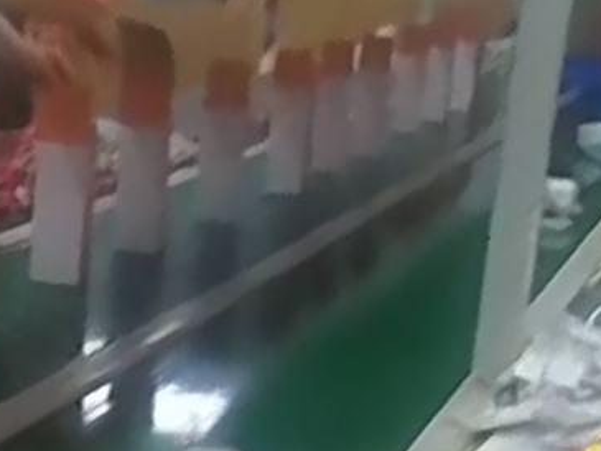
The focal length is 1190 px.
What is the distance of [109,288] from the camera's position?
1.616 m

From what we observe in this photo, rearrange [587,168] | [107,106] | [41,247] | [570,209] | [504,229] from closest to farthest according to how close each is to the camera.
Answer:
[504,229]
[41,247]
[107,106]
[570,209]
[587,168]

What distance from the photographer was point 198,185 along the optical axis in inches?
65.11

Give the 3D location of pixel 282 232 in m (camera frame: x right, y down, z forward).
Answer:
(-0.029, 0.012, 1.906)

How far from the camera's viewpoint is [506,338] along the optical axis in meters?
1.242

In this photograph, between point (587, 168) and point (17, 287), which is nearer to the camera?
point (17, 287)

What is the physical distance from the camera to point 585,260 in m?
1.998

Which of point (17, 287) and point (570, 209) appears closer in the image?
point (17, 287)

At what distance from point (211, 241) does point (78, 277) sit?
0.265 metres

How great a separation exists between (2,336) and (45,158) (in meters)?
0.243

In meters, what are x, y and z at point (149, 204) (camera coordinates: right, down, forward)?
(-0.204, -0.028, 1.601)

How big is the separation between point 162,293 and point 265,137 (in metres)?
0.424

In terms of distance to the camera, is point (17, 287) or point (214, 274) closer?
point (17, 287)

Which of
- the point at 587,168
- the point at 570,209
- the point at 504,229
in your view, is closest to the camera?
the point at 504,229

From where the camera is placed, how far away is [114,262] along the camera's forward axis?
1606mm

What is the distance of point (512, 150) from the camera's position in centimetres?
114.9

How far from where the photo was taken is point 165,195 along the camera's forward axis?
63.51 inches

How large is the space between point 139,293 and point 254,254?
0.588ft

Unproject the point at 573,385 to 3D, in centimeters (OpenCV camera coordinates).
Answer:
(26.4, 15.6, 119.1)

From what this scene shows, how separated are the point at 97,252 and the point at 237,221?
21.6cm

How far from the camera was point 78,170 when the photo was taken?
1401 millimetres

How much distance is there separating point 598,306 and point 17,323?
74.3 cm

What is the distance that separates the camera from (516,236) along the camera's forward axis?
47.44 inches
